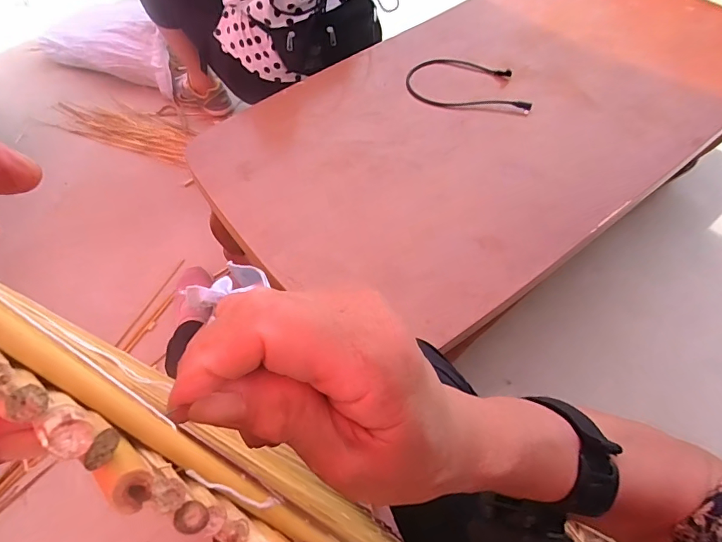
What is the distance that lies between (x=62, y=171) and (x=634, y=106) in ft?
4.473

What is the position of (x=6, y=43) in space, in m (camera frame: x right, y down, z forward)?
(-1.373, -0.879, 1.565)

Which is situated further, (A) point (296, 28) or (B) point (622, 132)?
(A) point (296, 28)

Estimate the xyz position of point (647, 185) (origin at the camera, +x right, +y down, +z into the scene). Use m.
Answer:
(0.455, -0.136, 0.751)

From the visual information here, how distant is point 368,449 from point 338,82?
86.5 centimetres

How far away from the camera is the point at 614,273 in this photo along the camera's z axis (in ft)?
3.597

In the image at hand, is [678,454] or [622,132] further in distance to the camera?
[622,132]

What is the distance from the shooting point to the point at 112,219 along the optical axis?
1.080 meters

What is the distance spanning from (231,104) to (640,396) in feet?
4.404

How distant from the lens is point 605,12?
111.2 cm

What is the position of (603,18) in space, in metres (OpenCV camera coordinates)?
(0.575, -0.605, 1.113)

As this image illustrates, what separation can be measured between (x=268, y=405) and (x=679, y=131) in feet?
3.060

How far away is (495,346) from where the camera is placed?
3.100ft

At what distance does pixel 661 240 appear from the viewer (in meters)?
1.202

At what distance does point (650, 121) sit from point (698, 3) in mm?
390

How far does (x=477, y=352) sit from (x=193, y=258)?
2.346 feet

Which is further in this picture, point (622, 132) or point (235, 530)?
point (622, 132)

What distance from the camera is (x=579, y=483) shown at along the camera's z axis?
23.9 cm

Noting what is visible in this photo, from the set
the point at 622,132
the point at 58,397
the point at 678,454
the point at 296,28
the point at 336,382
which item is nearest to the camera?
the point at 58,397

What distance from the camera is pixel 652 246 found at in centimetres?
118.1

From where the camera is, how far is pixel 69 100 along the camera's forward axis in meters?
1.385

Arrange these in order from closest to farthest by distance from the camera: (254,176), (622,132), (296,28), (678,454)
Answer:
1. (678,454)
2. (254,176)
3. (622,132)
4. (296,28)

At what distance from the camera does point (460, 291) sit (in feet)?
2.027
